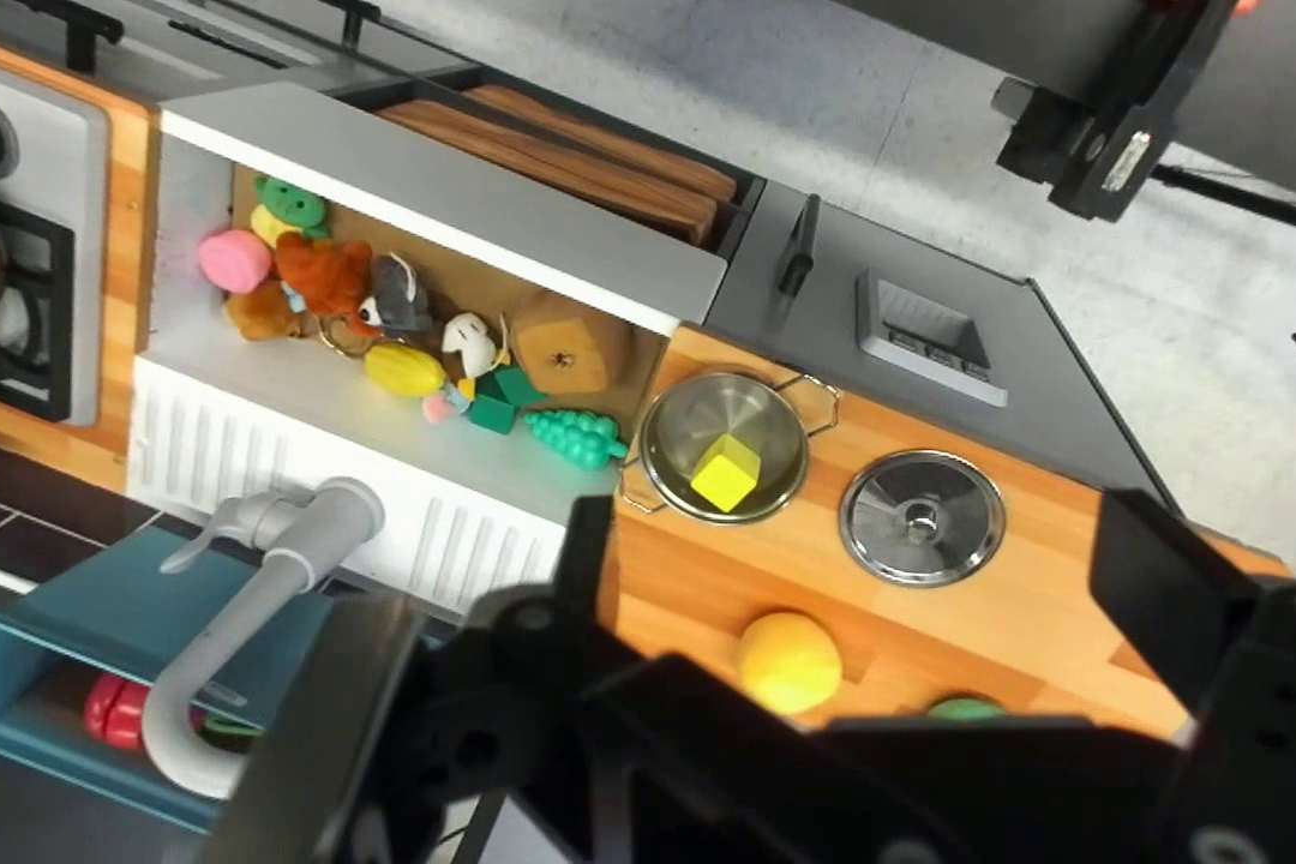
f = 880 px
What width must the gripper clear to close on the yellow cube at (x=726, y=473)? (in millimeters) 35 mm.
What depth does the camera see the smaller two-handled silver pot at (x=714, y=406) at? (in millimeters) 523 mm.
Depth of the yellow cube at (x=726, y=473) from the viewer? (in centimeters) 51.8 cm.
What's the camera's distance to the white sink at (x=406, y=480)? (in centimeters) 58.5 cm.
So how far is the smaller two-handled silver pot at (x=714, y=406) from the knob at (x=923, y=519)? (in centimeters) 14.7 cm.
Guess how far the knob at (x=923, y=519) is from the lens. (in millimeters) 543 mm.
